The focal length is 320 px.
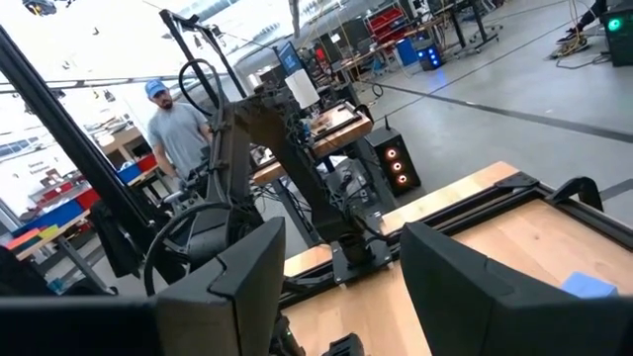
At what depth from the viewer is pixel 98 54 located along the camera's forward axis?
390.2 cm

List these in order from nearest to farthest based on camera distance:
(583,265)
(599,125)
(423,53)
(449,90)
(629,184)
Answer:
(583,265), (629,184), (599,125), (449,90), (423,53)

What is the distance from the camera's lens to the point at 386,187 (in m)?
2.338

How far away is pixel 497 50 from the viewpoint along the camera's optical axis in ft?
15.635

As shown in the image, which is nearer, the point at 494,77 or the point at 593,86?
the point at 593,86

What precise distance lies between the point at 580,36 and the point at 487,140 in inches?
80.34

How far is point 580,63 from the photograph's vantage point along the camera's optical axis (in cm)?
313.5

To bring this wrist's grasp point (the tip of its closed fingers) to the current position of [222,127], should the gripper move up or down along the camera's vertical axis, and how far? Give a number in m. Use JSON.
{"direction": "up", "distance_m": 0.082}

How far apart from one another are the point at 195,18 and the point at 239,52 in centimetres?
280.9

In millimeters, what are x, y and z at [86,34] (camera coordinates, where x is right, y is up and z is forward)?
(-2657, 1640, 3688)

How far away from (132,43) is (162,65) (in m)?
0.523

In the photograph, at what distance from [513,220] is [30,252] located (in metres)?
4.081

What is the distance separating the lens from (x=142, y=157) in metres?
4.790

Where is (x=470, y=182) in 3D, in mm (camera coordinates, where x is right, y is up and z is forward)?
(363, -17, 748)

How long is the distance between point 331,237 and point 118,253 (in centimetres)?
251.2

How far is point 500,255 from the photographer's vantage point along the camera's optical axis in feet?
1.747

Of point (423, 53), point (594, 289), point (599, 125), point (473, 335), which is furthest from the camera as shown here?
point (423, 53)

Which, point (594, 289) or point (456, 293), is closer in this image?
point (456, 293)

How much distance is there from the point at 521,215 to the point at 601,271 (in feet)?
0.560

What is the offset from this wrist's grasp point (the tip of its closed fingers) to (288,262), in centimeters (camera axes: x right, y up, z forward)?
(-8.1, -20.8, 72.3)

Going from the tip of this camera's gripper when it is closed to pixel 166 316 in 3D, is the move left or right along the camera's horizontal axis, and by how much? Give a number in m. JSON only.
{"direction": "left", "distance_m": 0.027}

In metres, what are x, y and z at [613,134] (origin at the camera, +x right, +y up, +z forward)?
(1.872, 0.252, 1.994)

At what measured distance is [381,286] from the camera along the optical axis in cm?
60.6

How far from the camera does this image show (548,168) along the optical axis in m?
2.004

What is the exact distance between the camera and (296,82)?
2.252 m

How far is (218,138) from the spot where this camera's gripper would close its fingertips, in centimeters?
34.5

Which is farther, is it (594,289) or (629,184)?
(629,184)
